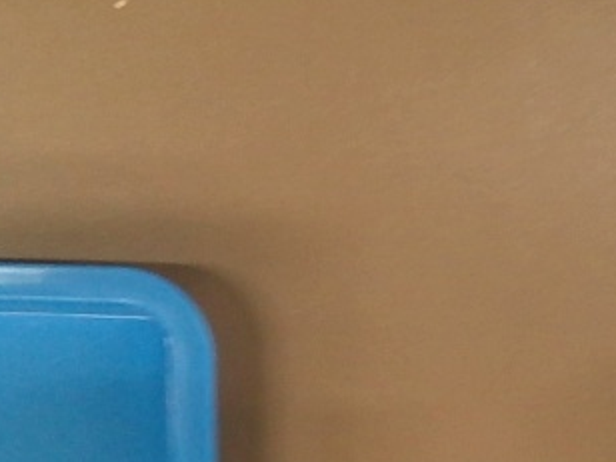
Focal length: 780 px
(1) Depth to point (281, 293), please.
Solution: 33.8 cm
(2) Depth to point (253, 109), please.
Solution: 33.5 cm
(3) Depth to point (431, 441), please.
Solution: 33.6 cm
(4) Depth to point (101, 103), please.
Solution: 34.1 cm
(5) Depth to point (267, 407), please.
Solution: 34.2 cm
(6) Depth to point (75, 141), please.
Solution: 34.3 cm
